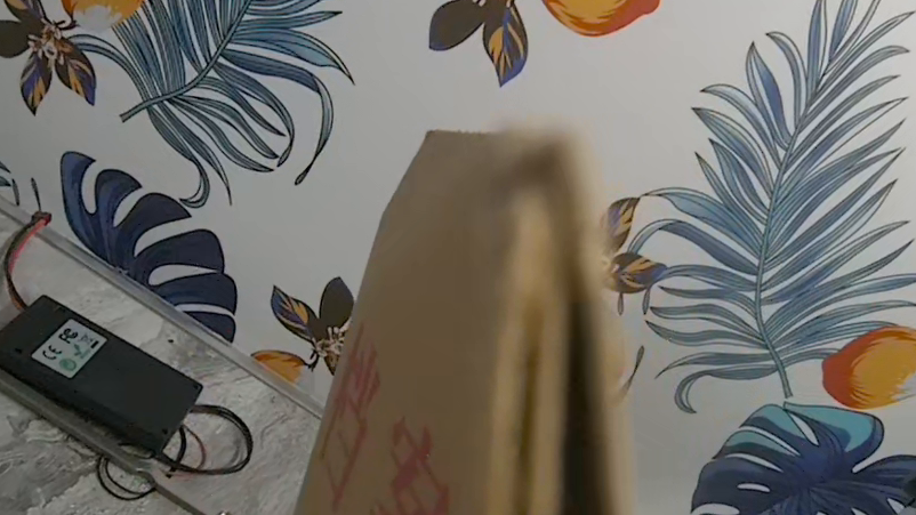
What's the distance to the small black adapter box from the camera position, in cm? Roughly is fine. Reply in plain English.
=> The small black adapter box sits about 56 cm away.
What does the small black adapter box measure lengthwise, in cm? Roughly is fine. Reply in plain English.
=> 14 cm, roughly.
For the small black adapter box, is its width over 4 cm? (Y/N)
=> Y.
